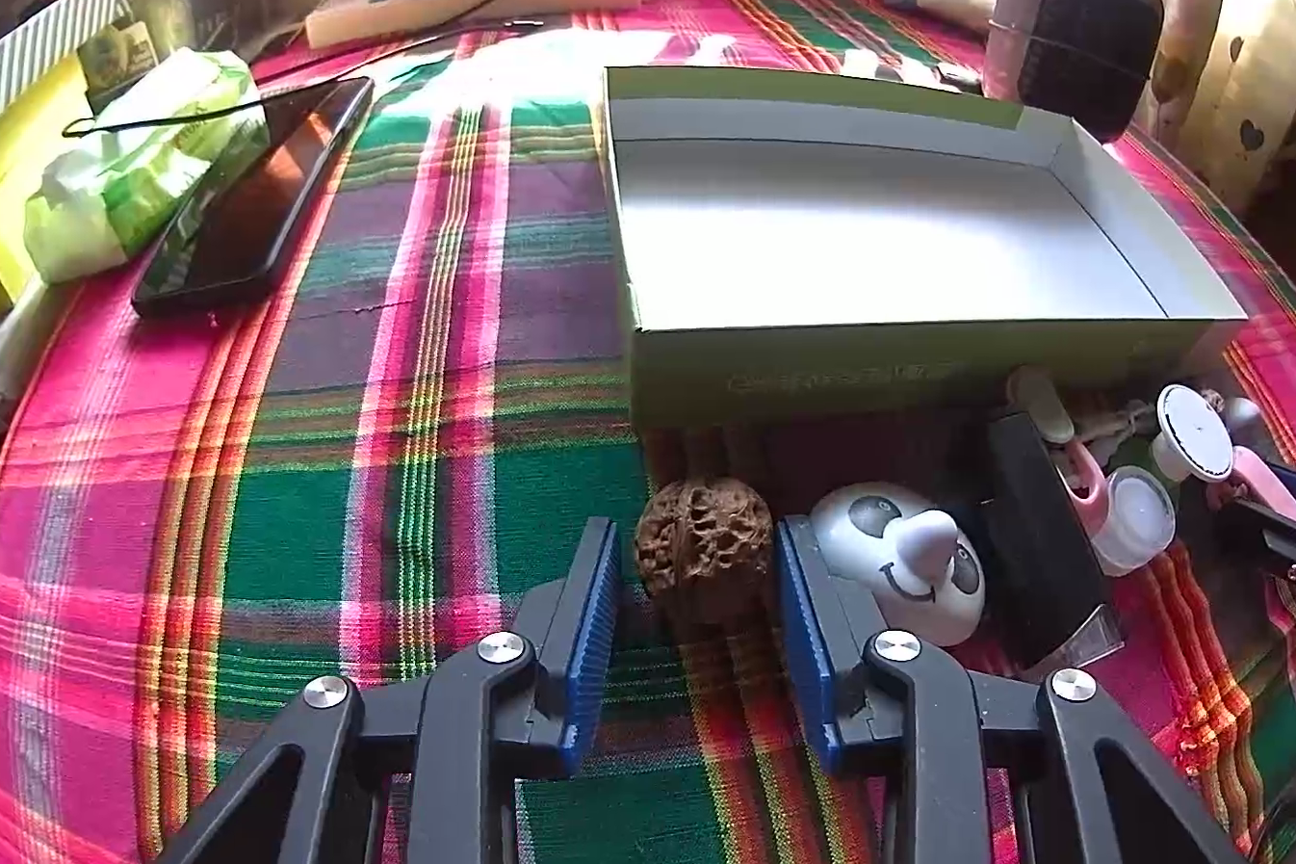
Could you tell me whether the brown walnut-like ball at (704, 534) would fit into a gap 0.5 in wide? No.
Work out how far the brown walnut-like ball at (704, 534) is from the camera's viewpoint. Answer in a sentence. The brown walnut-like ball at (704, 534) is at a depth of 10.9 cm.
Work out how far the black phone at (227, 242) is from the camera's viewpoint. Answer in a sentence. Measured from the camera, the black phone at (227, 242) is 17.7 cm away.
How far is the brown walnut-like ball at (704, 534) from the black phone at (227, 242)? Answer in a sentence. The Euclidean distance from the brown walnut-like ball at (704, 534) to the black phone at (227, 242) measures 21.7 cm.
